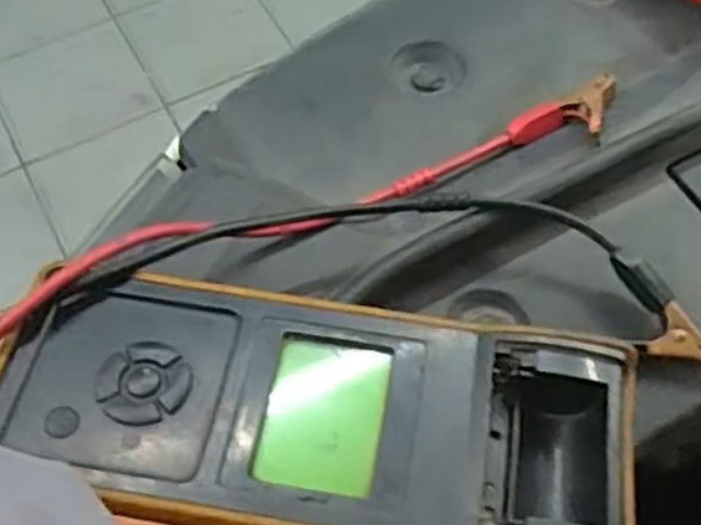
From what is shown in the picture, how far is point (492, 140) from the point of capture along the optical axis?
48.5 centimetres

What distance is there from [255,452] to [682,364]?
210mm

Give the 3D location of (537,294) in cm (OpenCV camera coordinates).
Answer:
(9.3, 1.6, 42.8)

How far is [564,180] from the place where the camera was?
0.448 meters

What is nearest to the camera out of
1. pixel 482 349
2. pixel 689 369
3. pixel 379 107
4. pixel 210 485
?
pixel 210 485

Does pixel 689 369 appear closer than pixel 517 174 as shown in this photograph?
Yes

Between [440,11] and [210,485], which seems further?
[440,11]

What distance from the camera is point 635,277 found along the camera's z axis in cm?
40.6

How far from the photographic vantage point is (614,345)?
0.335 metres

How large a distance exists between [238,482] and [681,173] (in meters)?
0.300

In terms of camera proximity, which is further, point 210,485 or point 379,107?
point 379,107

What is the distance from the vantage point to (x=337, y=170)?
498 mm

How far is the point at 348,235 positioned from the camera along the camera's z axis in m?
0.447

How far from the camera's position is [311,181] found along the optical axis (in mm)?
494

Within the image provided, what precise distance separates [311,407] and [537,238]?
17.2 centimetres

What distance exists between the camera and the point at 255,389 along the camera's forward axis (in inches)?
13.08

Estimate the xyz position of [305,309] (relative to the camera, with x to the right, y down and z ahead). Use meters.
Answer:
(-0.018, 0.019, 0.349)

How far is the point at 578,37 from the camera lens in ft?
1.786

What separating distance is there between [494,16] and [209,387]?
33.6 centimetres

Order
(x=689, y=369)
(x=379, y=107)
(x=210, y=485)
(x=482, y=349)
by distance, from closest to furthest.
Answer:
(x=210, y=485) → (x=482, y=349) → (x=689, y=369) → (x=379, y=107)

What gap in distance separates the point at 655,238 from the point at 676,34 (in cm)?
17.4

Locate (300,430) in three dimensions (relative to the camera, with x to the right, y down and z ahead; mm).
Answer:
(-19, 63, 321)

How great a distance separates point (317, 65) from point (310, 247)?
14.9 cm
